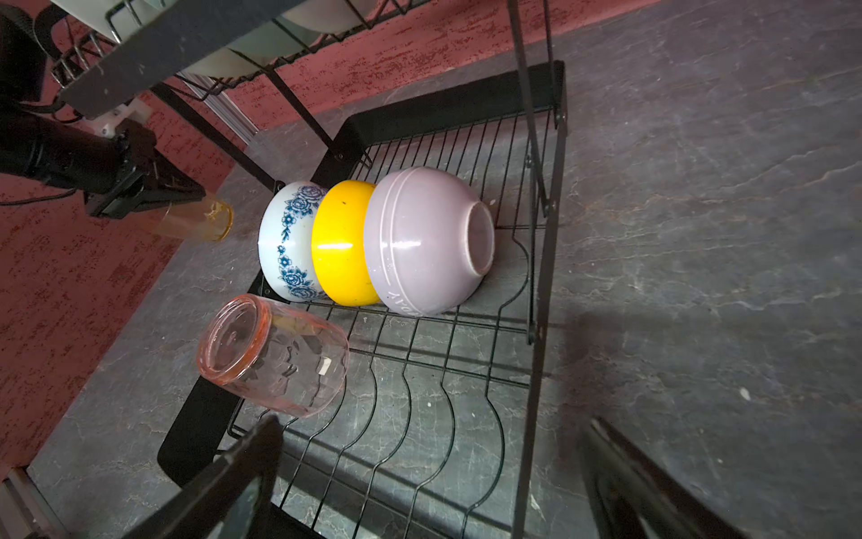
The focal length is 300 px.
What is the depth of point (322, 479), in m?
0.259
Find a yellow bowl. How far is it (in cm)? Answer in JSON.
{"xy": [339, 221], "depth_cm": 23.8}
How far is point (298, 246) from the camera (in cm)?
26.6
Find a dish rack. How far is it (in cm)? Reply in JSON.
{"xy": [411, 459], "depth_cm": 23.7}
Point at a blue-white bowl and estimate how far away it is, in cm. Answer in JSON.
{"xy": [292, 210], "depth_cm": 26.9}
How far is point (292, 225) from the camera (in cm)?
26.5
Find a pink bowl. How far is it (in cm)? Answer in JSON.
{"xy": [429, 223], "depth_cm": 19.9}
